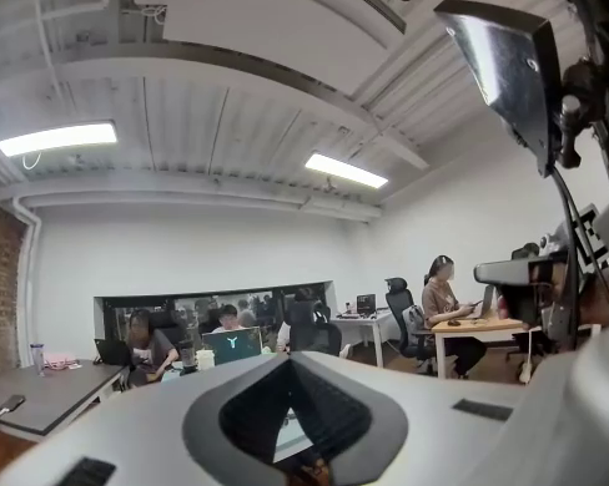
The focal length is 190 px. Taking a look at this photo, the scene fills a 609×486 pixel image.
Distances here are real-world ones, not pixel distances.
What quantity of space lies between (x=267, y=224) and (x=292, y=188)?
2.063 feet

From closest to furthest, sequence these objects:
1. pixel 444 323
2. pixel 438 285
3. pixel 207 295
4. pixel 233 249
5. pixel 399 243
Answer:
pixel 444 323, pixel 438 285, pixel 207 295, pixel 233 249, pixel 399 243

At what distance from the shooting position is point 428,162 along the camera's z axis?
2.297 meters

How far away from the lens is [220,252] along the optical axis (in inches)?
87.00

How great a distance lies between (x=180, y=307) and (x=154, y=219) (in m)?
1.134

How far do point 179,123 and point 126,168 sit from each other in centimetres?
90.2

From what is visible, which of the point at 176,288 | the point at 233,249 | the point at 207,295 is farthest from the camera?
the point at 233,249

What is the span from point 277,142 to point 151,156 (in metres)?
1.368

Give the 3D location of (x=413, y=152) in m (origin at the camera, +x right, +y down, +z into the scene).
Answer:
(1.278, -1.053, 2.008)

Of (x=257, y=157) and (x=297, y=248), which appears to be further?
(x=297, y=248)

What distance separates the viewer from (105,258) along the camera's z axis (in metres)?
1.413

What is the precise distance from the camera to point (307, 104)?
4.180 ft

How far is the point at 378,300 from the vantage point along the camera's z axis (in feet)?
9.558

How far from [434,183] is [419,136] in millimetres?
700

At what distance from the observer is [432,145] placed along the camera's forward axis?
7.311 ft

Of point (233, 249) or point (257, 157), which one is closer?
point (257, 157)

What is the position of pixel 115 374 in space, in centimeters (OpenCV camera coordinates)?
(-112.8, 79.3, 62.8)

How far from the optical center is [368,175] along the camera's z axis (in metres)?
1.886

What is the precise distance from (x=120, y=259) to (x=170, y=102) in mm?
1728

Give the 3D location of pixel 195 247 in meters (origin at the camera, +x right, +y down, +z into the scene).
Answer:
(-1.325, 0.034, 2.057)

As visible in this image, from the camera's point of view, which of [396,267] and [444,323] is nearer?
[444,323]

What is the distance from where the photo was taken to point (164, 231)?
189.3cm

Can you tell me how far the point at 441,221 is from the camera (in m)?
2.344
